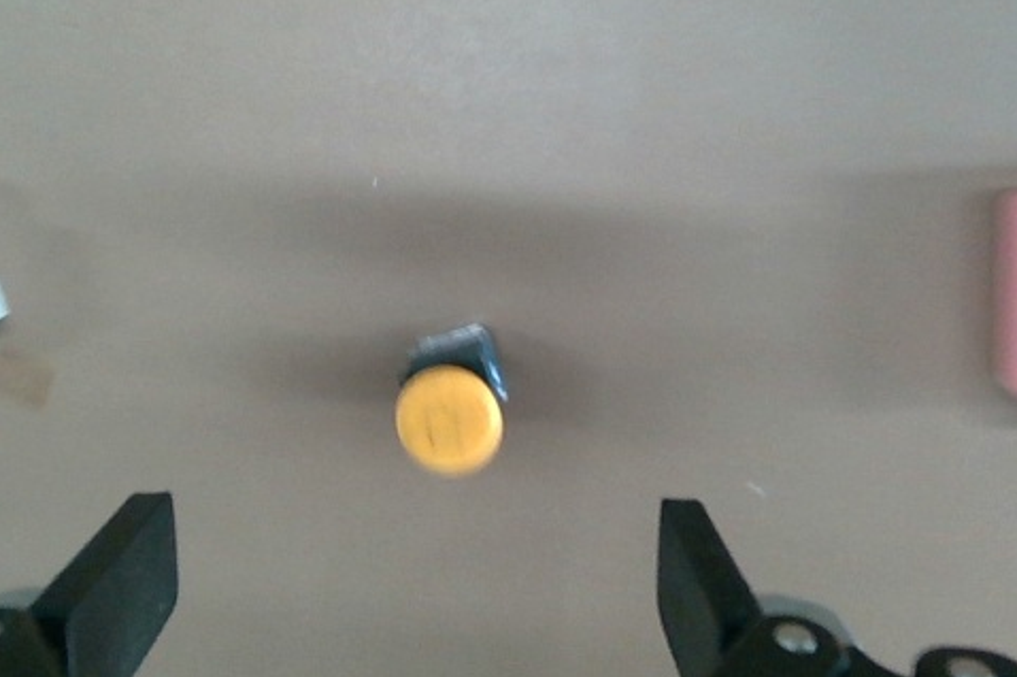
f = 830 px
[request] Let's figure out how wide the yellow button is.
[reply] 3.9 cm
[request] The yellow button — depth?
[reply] 30.6 cm
